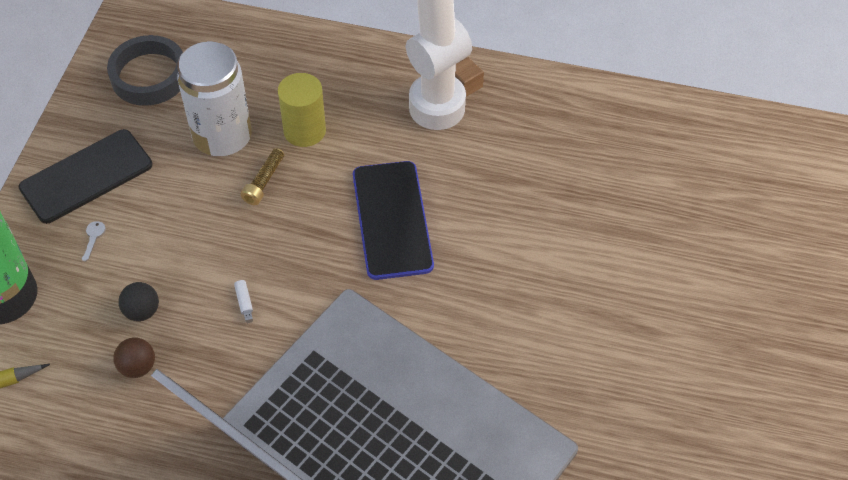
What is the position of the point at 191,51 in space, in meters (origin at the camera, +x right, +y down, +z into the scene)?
(-0.263, -0.214, 1.347)

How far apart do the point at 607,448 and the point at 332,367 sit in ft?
0.981

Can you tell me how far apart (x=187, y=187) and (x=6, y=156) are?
110.5cm

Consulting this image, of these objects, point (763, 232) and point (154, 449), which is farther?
point (763, 232)

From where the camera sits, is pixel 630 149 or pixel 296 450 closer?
pixel 296 450

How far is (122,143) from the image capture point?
56.29 inches

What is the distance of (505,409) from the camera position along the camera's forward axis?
1.236 metres

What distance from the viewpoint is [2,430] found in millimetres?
1230

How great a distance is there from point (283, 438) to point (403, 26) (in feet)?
4.941

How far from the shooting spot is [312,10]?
8.487 feet

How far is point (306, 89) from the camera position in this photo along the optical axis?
1.391 metres

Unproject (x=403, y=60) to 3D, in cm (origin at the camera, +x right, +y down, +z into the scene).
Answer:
(-2.6, -22.9, 151.9)

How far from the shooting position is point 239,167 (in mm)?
1422

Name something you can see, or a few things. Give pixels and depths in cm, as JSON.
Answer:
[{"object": "phone", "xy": [392, 220], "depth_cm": 137.1}, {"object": "key", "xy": [93, 236], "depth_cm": 136.0}]

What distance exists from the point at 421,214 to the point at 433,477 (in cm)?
32.4

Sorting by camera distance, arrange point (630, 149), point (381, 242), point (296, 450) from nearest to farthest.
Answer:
point (296, 450) → point (381, 242) → point (630, 149)

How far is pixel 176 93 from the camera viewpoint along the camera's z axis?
1.482 meters

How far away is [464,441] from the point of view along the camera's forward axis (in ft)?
3.988
